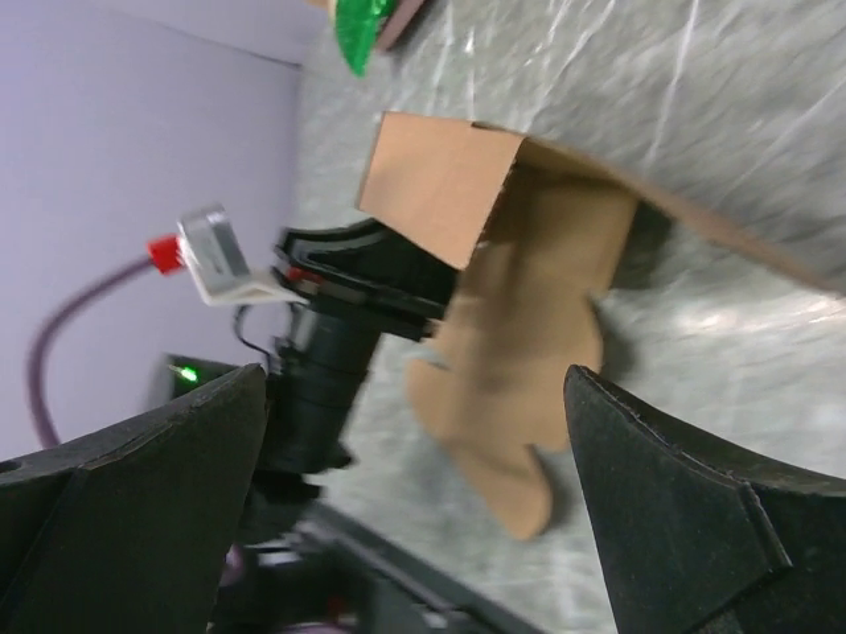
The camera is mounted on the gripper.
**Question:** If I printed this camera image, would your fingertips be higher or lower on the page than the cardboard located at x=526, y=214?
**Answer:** lower

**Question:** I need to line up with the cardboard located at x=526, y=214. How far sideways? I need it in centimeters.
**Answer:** 6.4cm to the right

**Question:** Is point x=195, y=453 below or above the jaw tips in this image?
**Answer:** below

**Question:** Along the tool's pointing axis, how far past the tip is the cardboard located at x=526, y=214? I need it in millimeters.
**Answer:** ~185mm

